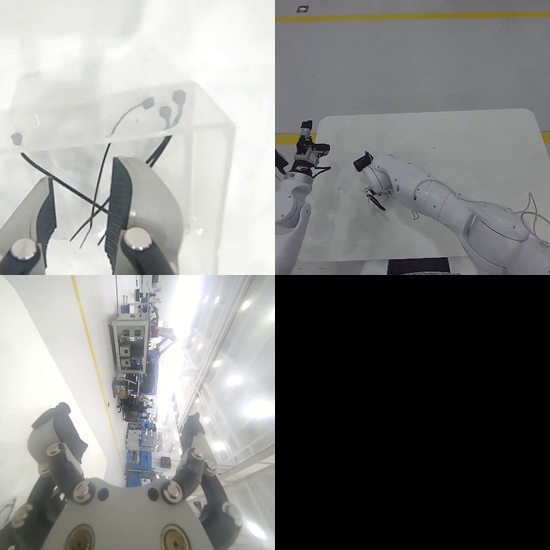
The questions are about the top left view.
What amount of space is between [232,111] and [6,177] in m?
0.118

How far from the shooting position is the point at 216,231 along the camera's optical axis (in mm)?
162

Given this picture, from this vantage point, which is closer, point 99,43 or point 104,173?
point 99,43

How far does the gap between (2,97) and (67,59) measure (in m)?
0.036

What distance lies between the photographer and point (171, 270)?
0.261 feet

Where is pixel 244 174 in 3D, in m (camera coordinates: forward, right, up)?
(0.146, 0.050, -0.020)

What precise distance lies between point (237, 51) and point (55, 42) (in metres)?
0.072

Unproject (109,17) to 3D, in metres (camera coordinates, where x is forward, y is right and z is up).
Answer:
(0.113, -0.013, 0.045)

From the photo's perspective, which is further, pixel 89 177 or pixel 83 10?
pixel 89 177

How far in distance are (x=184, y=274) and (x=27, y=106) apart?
0.473 ft

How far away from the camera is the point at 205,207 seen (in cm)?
15.4

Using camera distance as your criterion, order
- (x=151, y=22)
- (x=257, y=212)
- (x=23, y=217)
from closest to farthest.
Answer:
(x=23, y=217) < (x=151, y=22) < (x=257, y=212)

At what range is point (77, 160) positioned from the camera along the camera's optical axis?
0.451ft

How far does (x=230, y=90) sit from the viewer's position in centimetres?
12.8

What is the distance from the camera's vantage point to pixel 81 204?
0.150 metres

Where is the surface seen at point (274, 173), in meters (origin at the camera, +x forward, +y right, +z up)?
(0.147, 0.063, -0.020)

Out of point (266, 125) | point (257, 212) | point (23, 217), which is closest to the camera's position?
point (23, 217)

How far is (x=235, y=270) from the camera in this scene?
0.577 feet

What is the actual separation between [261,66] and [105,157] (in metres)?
0.074

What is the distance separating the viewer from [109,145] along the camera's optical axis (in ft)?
0.444

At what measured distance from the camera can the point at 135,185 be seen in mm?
101

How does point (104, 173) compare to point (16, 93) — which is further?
point (104, 173)

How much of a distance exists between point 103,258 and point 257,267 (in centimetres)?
9.3
